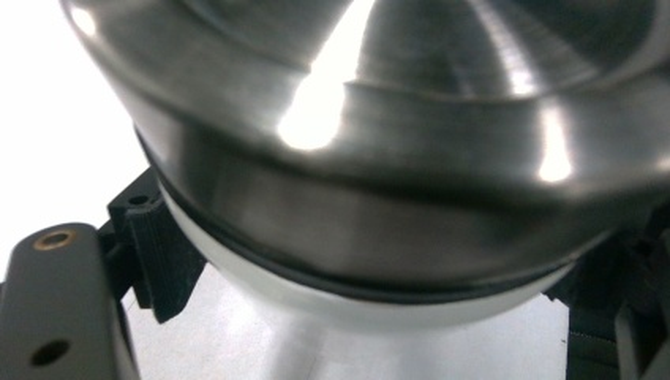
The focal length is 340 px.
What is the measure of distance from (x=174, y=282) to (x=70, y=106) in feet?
0.726

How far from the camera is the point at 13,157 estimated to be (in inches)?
8.21

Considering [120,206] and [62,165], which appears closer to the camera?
[120,206]

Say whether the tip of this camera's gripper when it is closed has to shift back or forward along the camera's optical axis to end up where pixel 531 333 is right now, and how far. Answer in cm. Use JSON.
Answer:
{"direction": "forward", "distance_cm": 5.9}

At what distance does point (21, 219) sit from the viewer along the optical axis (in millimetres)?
188

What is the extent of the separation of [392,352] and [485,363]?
0.044 metres

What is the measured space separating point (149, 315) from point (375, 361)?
4.33 inches

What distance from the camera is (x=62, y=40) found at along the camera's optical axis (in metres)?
0.266

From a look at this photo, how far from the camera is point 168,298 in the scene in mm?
80

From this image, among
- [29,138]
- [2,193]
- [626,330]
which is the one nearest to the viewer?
[626,330]

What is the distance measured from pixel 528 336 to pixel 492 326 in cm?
1.8

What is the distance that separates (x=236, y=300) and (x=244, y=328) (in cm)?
1.5

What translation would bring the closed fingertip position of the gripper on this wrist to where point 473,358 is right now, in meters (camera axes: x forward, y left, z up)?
(0.052, -0.060, -0.083)

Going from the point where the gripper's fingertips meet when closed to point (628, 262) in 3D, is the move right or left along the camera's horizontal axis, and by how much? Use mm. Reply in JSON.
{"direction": "right", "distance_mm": 56}

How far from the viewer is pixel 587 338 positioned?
16.2cm

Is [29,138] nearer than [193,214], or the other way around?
[193,214]

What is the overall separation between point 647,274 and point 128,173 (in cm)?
23.3

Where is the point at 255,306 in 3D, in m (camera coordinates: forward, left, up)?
(0.168, 0.039, -0.057)

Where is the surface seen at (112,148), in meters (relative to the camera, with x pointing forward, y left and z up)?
(0.215, 0.140, 0.027)

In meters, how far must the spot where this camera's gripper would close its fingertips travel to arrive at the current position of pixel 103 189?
0.167

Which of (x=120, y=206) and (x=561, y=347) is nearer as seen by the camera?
(x=120, y=206)

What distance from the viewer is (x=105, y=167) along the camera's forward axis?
207mm

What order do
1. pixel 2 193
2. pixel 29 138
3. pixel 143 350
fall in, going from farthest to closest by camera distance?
pixel 29 138
pixel 2 193
pixel 143 350

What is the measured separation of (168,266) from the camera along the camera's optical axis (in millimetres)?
78

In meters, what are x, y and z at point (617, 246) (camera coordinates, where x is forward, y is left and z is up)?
(0.073, -0.060, -0.012)

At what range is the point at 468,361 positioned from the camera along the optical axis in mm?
159

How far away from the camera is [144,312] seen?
165 millimetres
